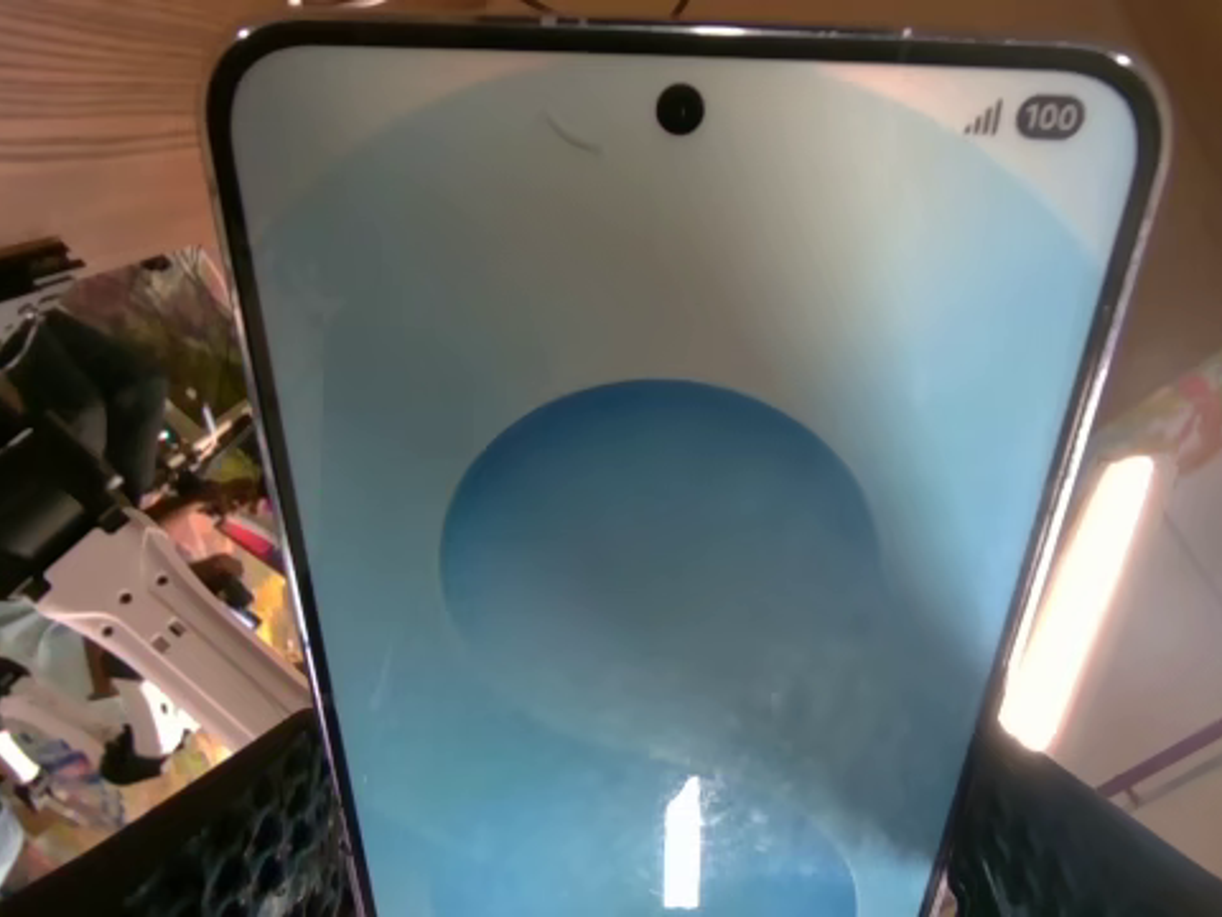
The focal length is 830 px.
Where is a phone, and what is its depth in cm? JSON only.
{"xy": [686, 278], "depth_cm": 6.6}
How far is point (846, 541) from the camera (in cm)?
7.6
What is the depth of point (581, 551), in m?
0.076
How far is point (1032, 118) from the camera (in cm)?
6.0
